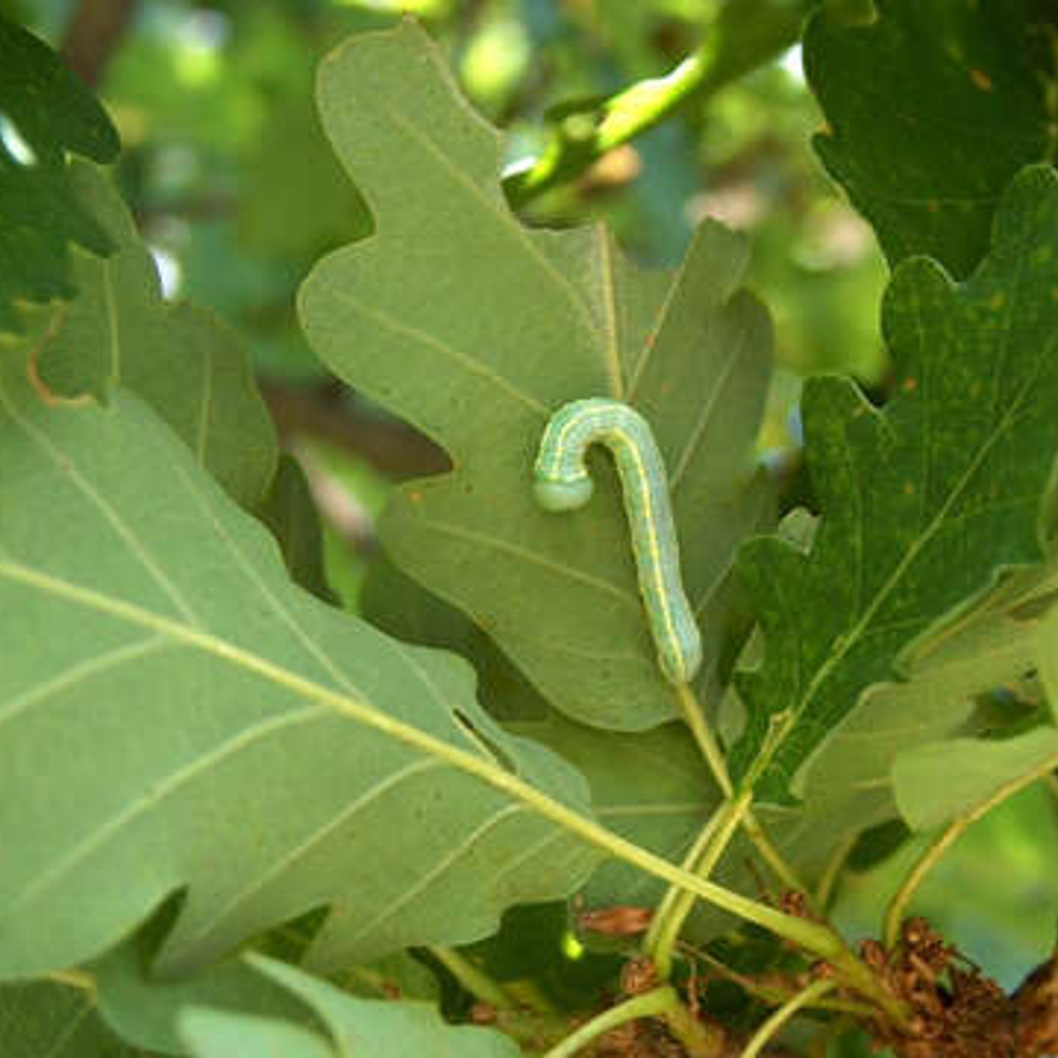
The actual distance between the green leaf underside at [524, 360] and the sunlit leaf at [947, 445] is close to 4.3 cm.
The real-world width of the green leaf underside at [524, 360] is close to 4.0 cm.
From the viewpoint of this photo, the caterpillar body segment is 25.9 cm away.
